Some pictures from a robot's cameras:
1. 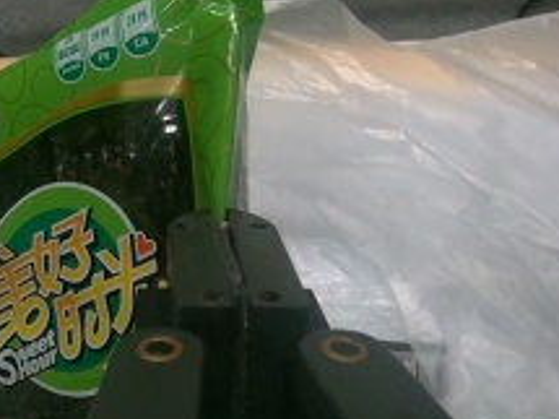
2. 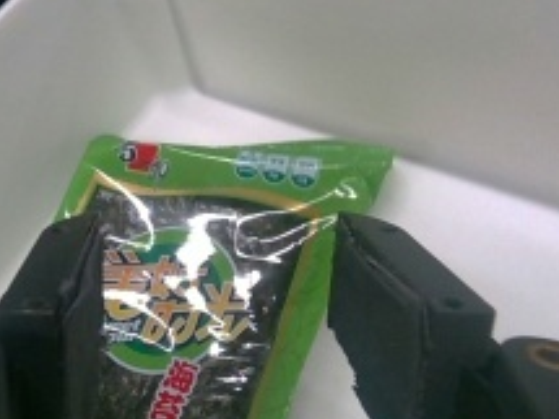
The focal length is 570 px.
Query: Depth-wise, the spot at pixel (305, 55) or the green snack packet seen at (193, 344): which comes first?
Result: the green snack packet seen at (193, 344)
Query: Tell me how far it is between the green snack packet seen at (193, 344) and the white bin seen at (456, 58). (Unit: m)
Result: 0.112 metres
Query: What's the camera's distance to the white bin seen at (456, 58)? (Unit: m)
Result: 0.175 metres
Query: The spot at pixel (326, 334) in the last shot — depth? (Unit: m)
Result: 0.180 metres
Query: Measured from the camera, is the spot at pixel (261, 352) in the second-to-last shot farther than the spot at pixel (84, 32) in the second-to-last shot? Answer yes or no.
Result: no
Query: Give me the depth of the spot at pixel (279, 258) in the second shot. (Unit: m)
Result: 0.177 metres
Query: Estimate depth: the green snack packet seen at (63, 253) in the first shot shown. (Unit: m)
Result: 0.125 metres
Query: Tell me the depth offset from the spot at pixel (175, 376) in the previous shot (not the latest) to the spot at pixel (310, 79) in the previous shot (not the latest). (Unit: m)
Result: 0.168 metres
